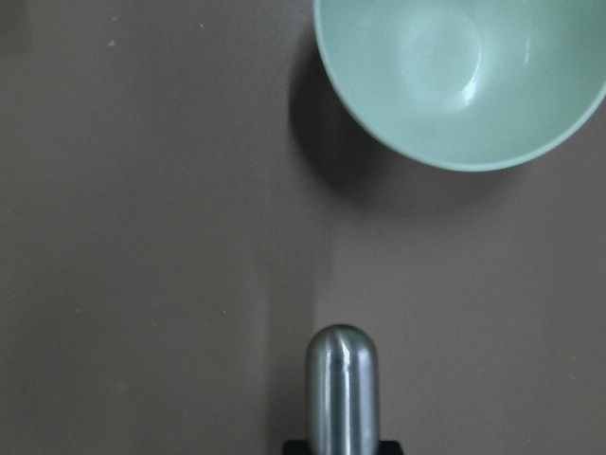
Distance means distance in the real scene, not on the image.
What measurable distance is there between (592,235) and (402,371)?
0.132 m

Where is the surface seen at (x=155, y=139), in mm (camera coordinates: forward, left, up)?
(229, 78, 45)

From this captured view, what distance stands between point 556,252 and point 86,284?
25.9 centimetres

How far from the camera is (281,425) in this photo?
0.242m

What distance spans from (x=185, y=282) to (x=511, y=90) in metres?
0.197

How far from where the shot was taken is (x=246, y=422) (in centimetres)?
24.1

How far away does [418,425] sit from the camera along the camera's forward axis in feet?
0.814

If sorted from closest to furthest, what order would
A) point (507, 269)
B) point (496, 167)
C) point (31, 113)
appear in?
point (496, 167)
point (31, 113)
point (507, 269)

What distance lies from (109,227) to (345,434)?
16.3 centimetres

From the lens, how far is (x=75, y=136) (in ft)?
0.744

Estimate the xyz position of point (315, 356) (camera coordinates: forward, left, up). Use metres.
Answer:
(0.144, -0.004, -0.043)

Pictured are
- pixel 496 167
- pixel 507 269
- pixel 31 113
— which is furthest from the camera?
pixel 507 269

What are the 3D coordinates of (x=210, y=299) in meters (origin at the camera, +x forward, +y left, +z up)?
(0.236, 0.050, -0.039)

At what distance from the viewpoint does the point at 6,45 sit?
22.2cm

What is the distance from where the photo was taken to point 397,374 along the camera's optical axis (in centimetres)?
24.5

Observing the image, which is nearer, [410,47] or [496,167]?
[496,167]

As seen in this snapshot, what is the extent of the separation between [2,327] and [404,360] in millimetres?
217

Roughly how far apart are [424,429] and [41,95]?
10.82 inches

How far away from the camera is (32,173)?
22.6 centimetres

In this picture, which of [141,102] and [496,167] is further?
[141,102]

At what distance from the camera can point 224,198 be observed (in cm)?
23.3

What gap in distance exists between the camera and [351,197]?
23.8 centimetres
